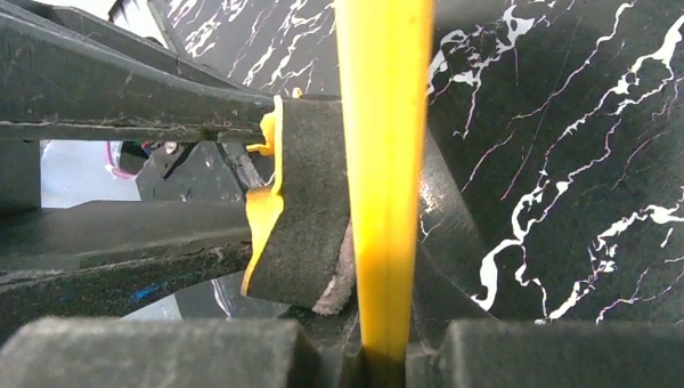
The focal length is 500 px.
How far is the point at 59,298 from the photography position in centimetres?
8.4

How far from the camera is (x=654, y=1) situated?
0.898 feet

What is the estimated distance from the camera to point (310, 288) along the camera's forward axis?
0.081 meters

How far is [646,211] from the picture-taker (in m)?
0.251

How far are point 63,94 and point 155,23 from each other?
71.9 cm

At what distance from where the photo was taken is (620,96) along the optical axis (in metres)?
0.274

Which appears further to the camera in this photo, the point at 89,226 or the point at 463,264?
the point at 463,264

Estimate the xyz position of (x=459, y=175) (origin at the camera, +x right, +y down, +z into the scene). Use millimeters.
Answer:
(82, -13, 335)

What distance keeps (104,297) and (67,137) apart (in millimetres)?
27

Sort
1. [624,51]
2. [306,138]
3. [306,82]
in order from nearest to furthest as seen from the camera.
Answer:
[306,138] < [624,51] < [306,82]

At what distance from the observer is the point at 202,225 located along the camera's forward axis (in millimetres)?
104

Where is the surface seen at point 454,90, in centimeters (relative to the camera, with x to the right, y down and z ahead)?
(8.3, -7.6, 35.5)

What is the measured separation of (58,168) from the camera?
31.97 inches

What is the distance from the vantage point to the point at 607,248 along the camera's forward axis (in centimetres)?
26.1

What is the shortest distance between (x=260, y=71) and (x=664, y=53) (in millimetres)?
378

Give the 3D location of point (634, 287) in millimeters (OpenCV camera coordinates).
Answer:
(154, 49, 247)

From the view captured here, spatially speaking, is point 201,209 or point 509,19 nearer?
point 201,209

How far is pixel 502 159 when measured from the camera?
0.316m

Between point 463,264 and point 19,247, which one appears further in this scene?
point 463,264

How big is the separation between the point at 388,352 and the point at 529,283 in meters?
0.238

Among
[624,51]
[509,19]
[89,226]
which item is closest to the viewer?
[89,226]

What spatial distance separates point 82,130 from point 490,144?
28.3cm

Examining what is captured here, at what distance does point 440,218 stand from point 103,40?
25.3cm
